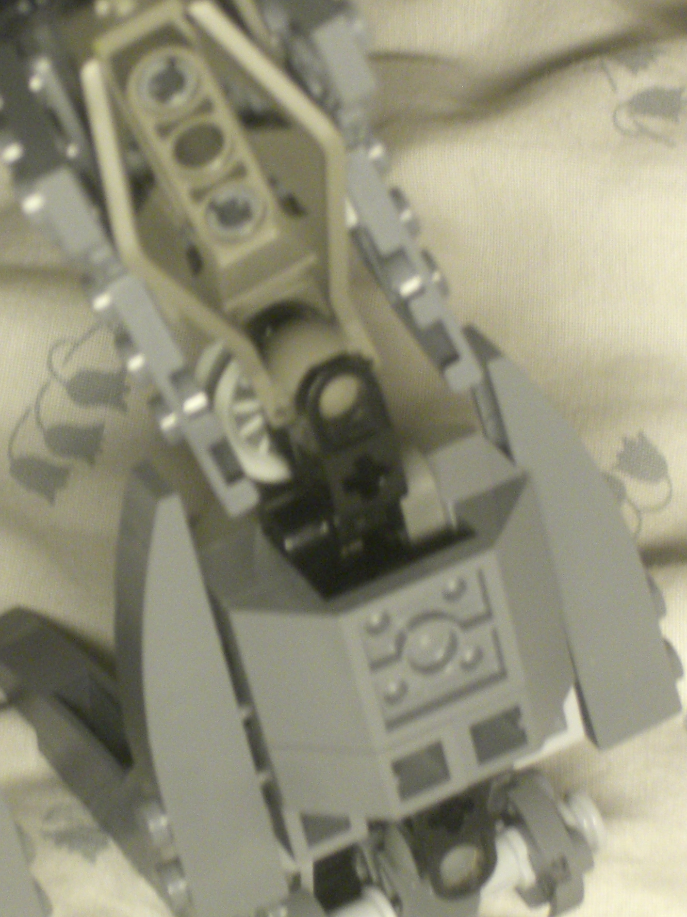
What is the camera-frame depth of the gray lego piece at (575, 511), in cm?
39.1
